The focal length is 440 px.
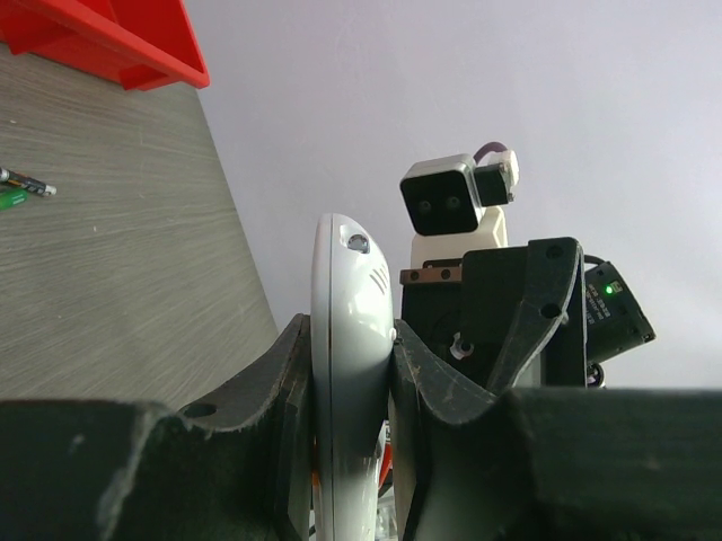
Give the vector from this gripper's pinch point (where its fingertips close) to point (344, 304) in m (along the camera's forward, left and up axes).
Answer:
(-0.056, 0.000, 0.012)

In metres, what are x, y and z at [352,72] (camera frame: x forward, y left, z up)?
(0.712, 0.015, 0.323)

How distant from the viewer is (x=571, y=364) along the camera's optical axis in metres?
0.195

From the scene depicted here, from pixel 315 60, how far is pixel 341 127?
114mm

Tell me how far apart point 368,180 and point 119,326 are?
1.572 ft

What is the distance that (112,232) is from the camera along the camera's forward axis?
1.243 ft

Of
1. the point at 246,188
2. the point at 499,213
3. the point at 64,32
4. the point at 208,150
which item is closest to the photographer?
the point at 499,213

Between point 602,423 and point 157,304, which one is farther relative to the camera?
point 157,304

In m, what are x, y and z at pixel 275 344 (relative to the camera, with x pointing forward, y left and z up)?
(0.116, 0.023, -0.019)

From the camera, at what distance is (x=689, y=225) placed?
737 mm

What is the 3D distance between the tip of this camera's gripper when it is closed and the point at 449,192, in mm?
131

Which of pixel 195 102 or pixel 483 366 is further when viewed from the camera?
pixel 195 102

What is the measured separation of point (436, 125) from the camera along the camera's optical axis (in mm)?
722

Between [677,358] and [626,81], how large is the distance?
48.4 centimetres

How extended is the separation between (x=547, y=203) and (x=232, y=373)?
56.2 centimetres

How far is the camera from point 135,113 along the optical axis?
48.1cm

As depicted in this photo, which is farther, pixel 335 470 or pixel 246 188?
pixel 246 188

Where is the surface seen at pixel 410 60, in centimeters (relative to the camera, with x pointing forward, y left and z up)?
(70.7, -7.7, 34.1)

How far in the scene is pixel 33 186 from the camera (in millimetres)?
294

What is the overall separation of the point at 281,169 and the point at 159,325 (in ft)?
1.313

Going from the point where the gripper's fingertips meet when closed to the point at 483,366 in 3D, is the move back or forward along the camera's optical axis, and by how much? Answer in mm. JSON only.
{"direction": "forward", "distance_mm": 79}

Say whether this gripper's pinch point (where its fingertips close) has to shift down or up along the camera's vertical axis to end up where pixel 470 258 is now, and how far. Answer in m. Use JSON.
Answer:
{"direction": "up", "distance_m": 0.026}

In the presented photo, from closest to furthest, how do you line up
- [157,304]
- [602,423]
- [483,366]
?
[602,423]
[483,366]
[157,304]

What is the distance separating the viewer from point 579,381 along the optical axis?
0.192 m

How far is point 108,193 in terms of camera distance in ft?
1.279

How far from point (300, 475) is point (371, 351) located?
3.0cm

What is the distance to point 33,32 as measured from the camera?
0.974 feet
